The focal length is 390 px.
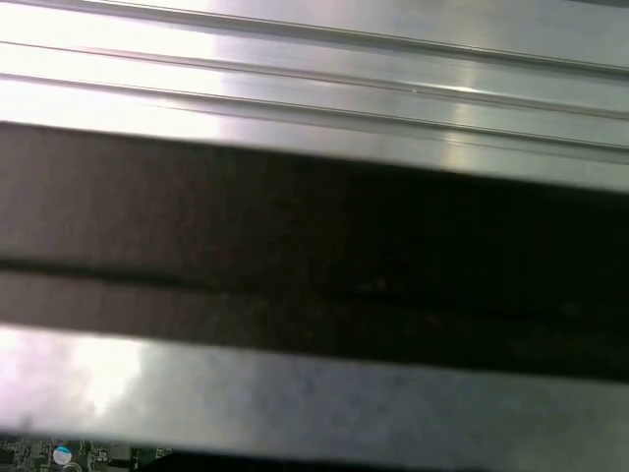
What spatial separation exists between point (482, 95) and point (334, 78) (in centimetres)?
7.5

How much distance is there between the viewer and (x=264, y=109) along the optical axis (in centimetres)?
19.6

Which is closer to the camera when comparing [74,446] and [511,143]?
[74,446]

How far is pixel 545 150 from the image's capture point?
7.84 inches

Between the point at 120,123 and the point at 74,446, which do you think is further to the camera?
the point at 120,123

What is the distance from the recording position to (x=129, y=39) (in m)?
0.186

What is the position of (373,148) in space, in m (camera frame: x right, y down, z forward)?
(0.031, -0.047, 0.198)

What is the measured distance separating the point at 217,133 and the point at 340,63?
7.0cm

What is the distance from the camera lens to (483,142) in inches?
7.84

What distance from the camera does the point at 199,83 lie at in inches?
7.55

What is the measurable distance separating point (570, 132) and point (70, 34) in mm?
254

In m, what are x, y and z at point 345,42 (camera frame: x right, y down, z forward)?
(0.015, -0.095, 0.186)

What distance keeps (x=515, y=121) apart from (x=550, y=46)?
0.036m

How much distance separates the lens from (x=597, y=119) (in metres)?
0.199

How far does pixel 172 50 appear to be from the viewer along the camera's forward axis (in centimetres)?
18.8

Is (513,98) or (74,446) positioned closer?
(74,446)

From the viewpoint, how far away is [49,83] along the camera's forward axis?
0.625 feet

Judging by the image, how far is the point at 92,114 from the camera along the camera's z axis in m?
0.193

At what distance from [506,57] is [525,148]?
0.046m

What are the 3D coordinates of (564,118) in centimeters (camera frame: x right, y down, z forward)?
(13.0, -6.3, 19.9)

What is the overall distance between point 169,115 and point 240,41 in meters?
0.050
